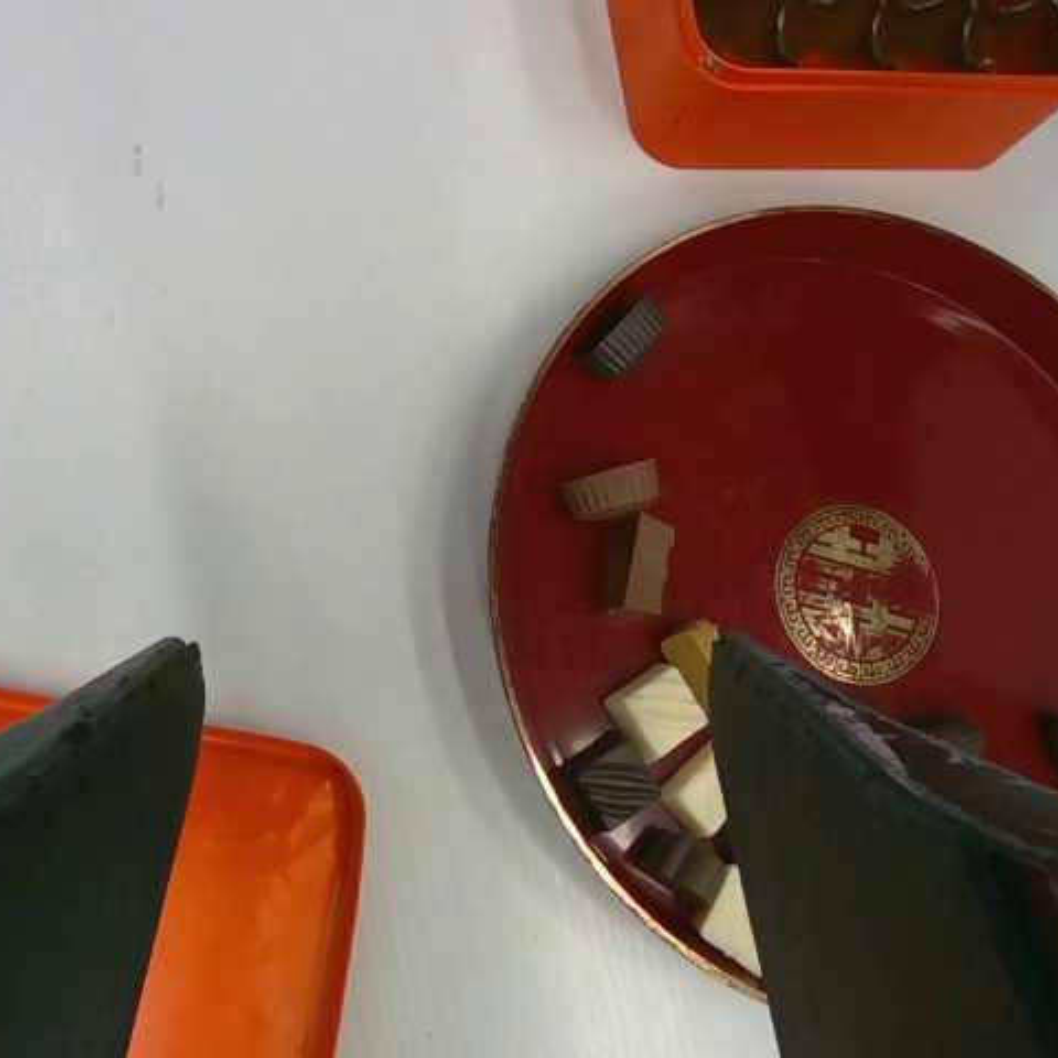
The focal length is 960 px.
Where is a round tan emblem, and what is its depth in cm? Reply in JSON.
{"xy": [856, 578], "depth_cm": 36.6}
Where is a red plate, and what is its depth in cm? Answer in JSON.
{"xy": [873, 395], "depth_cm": 38.7}
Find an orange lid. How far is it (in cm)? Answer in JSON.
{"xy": [245, 981], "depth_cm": 29.4}
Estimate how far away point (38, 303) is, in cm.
32.9
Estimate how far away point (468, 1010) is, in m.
0.31
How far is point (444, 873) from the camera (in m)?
0.32
